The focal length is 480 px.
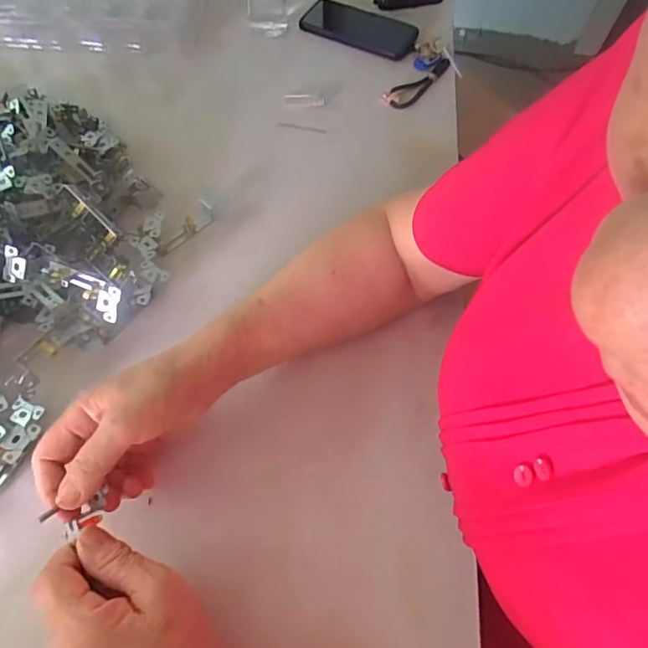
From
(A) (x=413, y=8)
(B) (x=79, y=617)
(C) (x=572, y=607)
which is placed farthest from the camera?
(A) (x=413, y=8)

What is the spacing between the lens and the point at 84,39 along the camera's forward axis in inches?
25.86

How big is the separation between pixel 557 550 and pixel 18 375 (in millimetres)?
395

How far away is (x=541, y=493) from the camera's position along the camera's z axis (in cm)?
25.8

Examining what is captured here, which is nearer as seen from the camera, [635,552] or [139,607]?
[635,552]

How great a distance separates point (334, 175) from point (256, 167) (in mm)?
93

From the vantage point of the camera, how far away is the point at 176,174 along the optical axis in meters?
0.55

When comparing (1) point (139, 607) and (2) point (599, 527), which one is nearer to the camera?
(2) point (599, 527)

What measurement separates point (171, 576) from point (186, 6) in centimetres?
70.1

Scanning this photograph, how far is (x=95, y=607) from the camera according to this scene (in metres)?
0.27

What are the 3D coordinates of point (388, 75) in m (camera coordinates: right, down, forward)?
(0.089, -0.345, 0.664)

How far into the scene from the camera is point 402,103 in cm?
63.4

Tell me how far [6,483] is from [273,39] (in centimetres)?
67.6

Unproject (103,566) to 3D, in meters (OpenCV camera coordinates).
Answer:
(-0.136, 0.149, 0.294)

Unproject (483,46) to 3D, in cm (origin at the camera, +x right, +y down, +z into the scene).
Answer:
(64.8, -112.7, 193.8)

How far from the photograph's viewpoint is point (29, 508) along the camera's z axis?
1.221 feet

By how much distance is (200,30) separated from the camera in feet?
2.22

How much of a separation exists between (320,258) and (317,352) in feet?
0.28

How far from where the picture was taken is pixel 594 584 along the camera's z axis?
0.23 metres

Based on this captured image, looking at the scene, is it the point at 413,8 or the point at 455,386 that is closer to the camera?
the point at 455,386

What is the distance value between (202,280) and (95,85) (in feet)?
1.08

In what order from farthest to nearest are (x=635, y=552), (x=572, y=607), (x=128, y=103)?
(x=128, y=103) → (x=572, y=607) → (x=635, y=552)

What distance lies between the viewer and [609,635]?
22.3 cm
